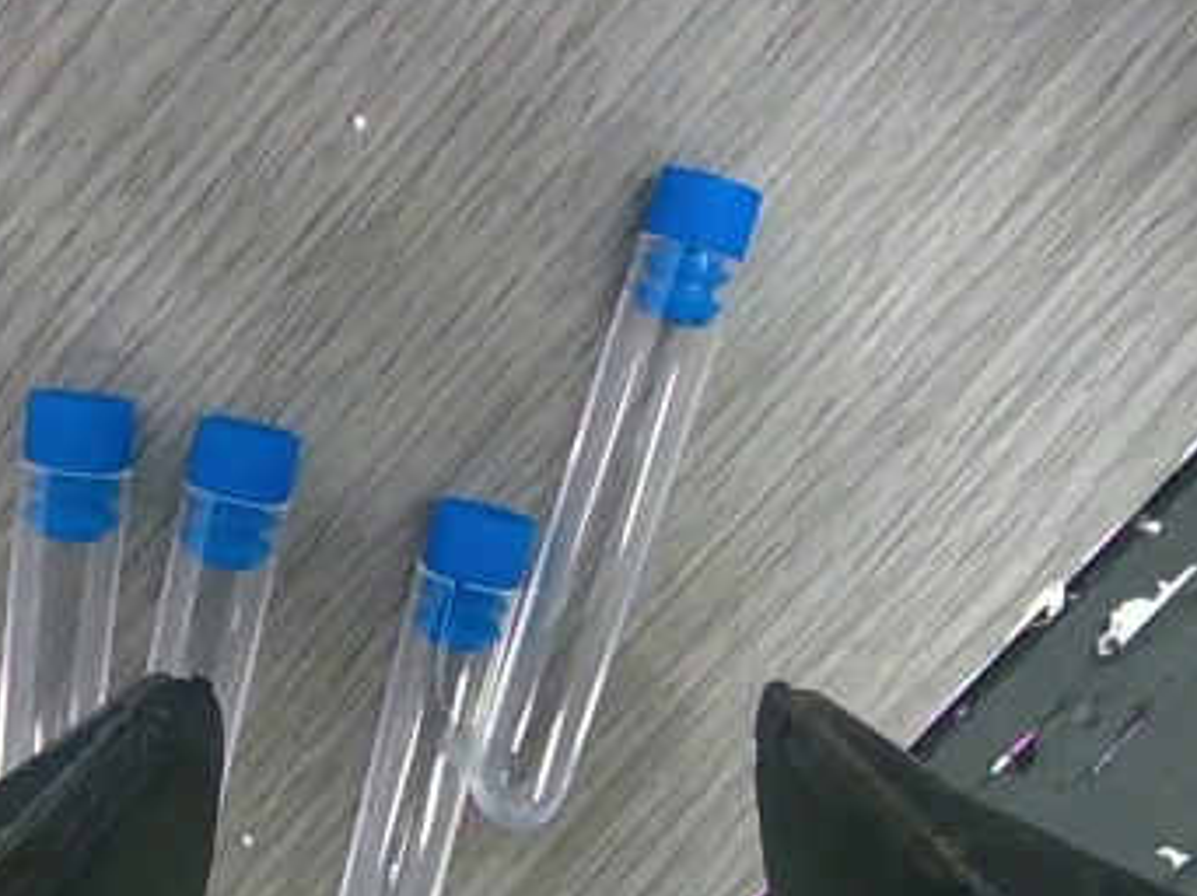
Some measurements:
Which direction, left or right as seen in the image, should the tube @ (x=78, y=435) be nudged to get it closer to the blue cap @ (x=708, y=211)?
Answer:
right
To keep a tool well away from the tube, on which side of the blue cap @ (x=708, y=211) should it wait, left or right in the image?
Answer:
right
When a scanner sweeps this picture from top to bottom, does it reach the blue cap @ (x=708, y=211) earlier than the tube?
Answer:
yes
